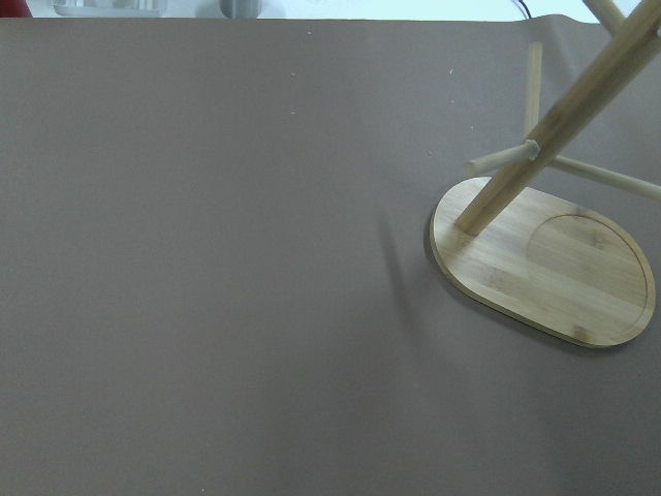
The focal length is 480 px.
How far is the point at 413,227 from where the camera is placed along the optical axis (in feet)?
1.460

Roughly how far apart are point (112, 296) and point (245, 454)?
160mm

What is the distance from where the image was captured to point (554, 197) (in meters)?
0.471

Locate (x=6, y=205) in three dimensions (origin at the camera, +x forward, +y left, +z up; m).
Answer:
(0.396, 0.269, 0.038)

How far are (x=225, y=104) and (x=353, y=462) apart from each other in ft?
1.122

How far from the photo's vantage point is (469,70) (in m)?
0.537

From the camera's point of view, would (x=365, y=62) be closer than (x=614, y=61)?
No

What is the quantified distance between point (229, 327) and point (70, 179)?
0.628ft

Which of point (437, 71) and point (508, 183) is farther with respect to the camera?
point (437, 71)

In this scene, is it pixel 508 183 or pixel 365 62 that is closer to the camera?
pixel 508 183

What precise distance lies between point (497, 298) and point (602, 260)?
0.391 ft

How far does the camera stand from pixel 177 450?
34.2cm

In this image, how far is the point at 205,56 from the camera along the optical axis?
490mm

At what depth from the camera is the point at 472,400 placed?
1.274ft

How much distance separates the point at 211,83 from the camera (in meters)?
0.477

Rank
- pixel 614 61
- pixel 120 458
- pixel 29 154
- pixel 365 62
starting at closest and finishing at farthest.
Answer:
1. pixel 614 61
2. pixel 120 458
3. pixel 29 154
4. pixel 365 62

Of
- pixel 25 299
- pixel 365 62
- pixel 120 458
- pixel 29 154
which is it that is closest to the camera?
pixel 120 458

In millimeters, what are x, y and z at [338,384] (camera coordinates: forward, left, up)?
(378, -6, -105)

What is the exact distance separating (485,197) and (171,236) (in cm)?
26.3

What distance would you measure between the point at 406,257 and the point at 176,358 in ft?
0.692

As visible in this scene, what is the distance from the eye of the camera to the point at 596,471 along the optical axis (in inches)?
14.97

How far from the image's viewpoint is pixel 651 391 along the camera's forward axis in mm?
415

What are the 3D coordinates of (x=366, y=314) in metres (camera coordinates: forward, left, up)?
(0.404, -0.029, -0.054)
